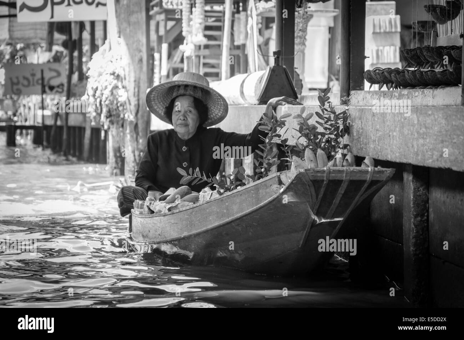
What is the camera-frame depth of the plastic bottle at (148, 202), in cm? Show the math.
Edges: (151, 191), (148, 214)
Physical span parallel to the image plane ~ 17.8 cm
Span in the image = sqrt((151 - 148)**2 + (214 - 191)**2) = 23 px
Focal length ~ 650 px
Depth = focal length * physical span / span in the image = 650 * 17.8 / 23 = 503.0 cm
